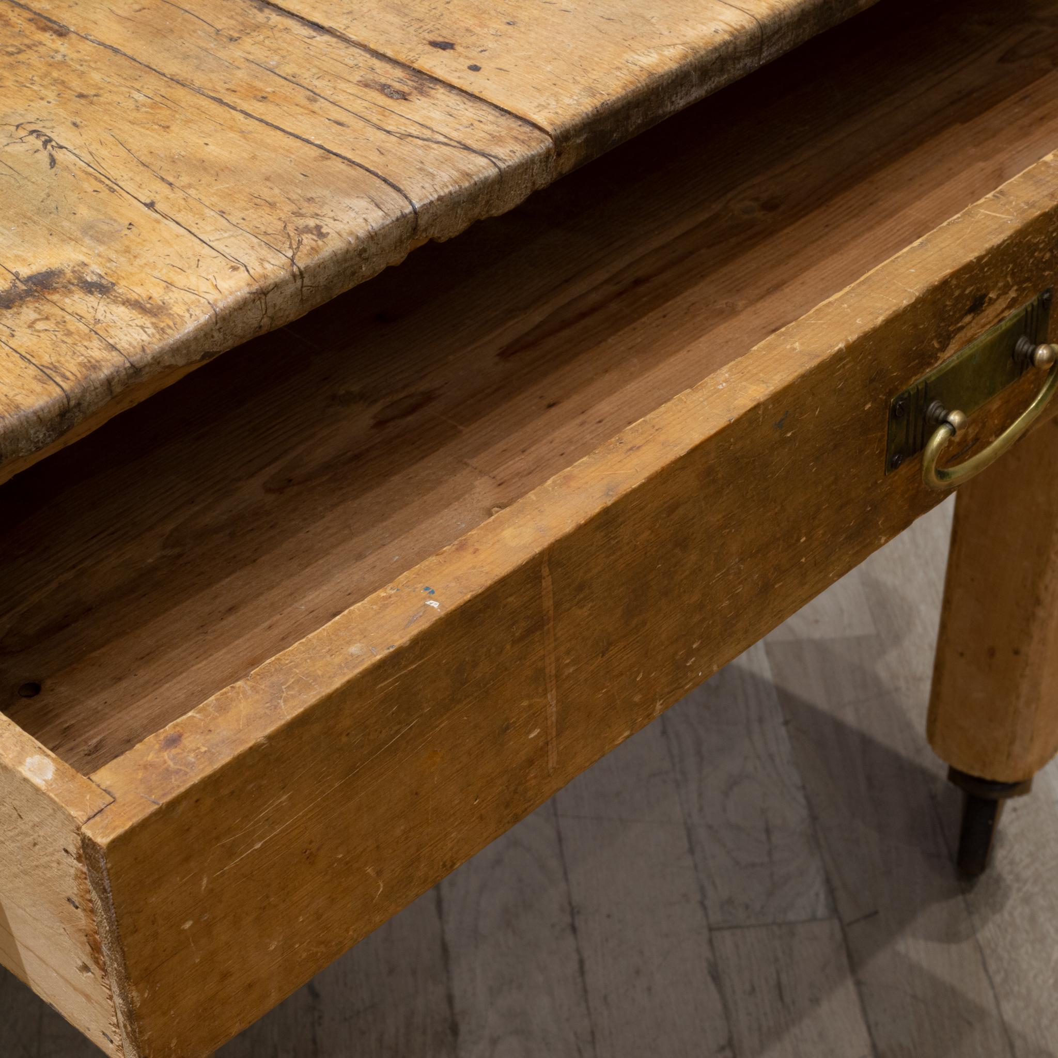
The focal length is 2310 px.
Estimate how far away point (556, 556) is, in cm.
90.9
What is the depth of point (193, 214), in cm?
95.6
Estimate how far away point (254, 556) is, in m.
1.000
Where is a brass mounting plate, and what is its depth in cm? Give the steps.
Position in the image: (966, 379)
Opposite edges: (886, 447), (1051, 296)
Span in pixels = sqrt((1051 - 886)**2 + (447 - 296)**2) = 224 px
Actual span ~ 10.0 cm
Distance from the camera = focal length * actual span / span in pixels = 2310 * 10.0 / 224 = 103.1 cm
